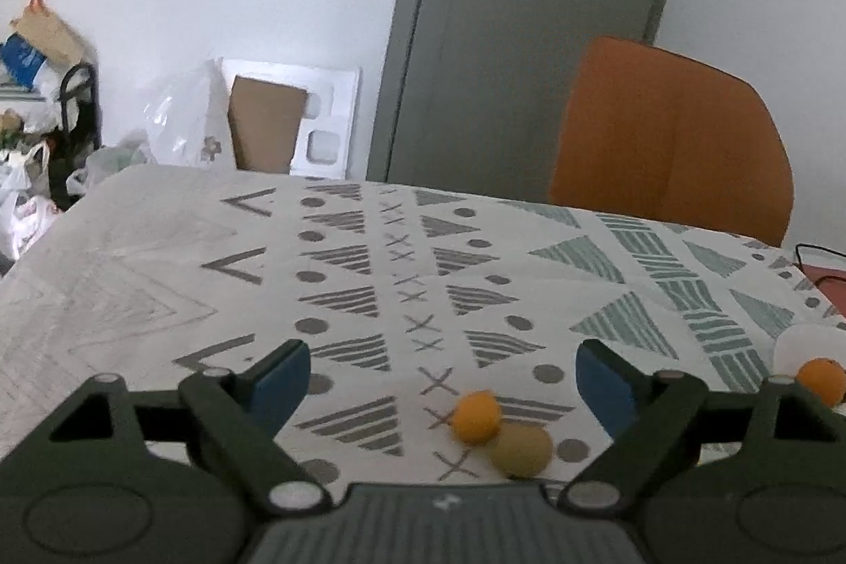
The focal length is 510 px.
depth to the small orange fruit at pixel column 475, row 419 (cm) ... 22.4
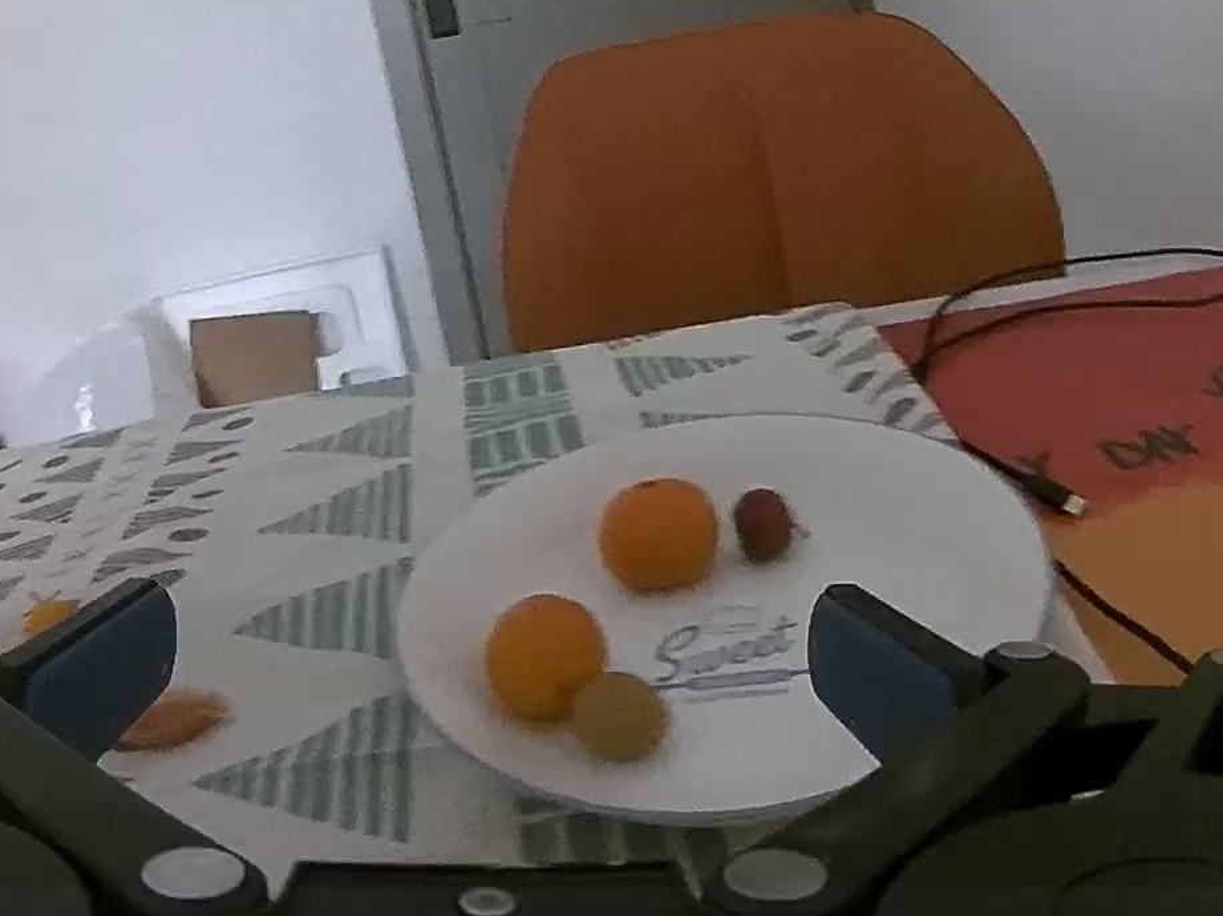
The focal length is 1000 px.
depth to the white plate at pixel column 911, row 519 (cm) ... 32.0
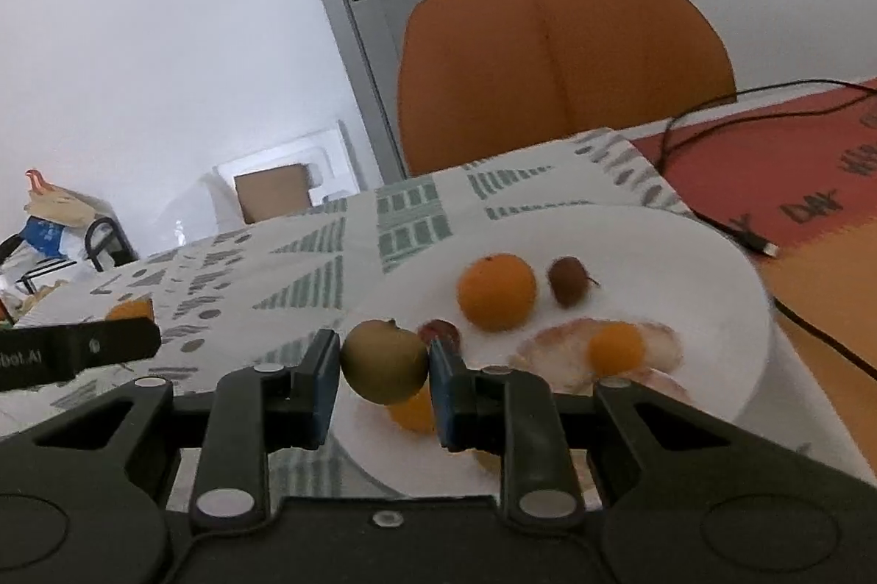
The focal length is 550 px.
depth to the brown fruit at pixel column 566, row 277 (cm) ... 27.8
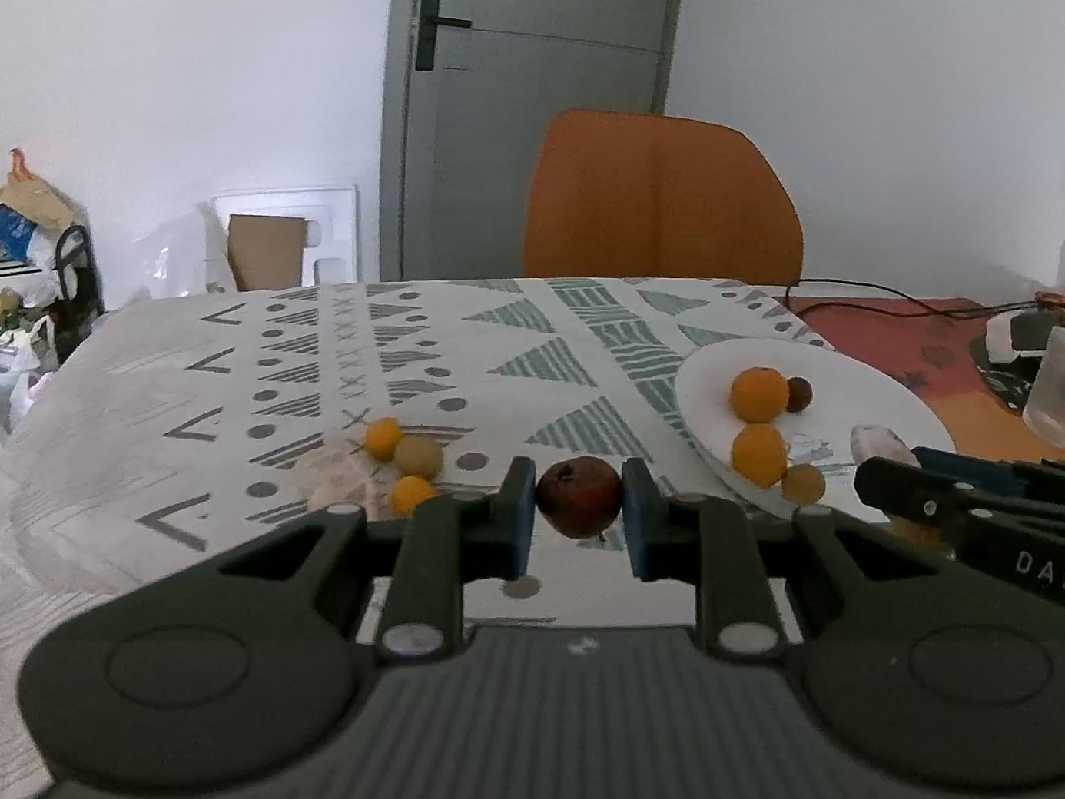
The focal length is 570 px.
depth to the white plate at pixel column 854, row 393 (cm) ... 41.0
